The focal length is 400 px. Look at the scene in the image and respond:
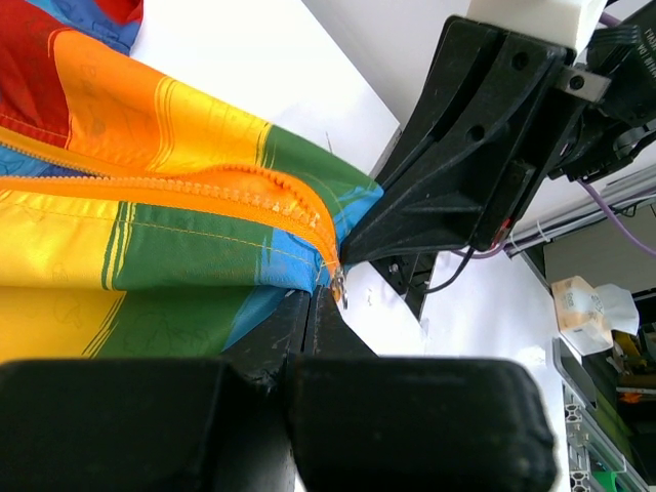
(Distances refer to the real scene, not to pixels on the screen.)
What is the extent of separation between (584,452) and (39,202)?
0.86 m

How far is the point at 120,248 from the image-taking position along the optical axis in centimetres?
13.1

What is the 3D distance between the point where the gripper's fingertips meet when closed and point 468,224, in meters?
0.11

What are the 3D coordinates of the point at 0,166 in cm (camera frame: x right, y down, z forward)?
(-19.7, -5.0, 23.9)

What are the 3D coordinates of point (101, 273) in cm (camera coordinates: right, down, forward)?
(-7.3, 0.8, 12.9)

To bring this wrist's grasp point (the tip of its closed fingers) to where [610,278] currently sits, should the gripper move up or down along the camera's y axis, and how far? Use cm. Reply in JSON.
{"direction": "down", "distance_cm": 20.4}

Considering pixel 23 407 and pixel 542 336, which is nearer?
pixel 23 407

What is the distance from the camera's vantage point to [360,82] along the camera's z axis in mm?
681

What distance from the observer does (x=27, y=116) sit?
0.25 meters

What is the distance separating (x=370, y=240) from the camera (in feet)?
0.60

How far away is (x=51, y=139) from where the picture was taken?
0.819 feet

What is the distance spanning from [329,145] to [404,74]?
281 millimetres

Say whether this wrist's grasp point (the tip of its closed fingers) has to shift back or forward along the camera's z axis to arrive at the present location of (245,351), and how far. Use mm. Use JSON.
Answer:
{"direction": "back", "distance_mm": 65}

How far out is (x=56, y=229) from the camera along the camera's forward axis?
0.14m

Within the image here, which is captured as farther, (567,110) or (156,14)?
(156,14)

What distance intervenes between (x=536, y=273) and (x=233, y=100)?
76.7cm

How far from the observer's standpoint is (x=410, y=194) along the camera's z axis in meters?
0.18

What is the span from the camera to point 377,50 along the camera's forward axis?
0.71m

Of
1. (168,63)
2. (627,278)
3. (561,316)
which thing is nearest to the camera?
(168,63)

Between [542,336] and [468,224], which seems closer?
[468,224]

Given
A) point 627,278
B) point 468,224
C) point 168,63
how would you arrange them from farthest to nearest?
point 627,278 > point 168,63 > point 468,224

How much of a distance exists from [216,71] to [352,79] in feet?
0.94

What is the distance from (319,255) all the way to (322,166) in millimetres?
55

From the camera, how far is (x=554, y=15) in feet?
0.56

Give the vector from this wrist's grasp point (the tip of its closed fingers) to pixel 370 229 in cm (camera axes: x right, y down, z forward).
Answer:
(2.5, -2.6, 3.0)

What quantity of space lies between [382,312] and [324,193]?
31.9cm

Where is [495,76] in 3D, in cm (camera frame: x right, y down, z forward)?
(7.3, -7.5, 17.4)
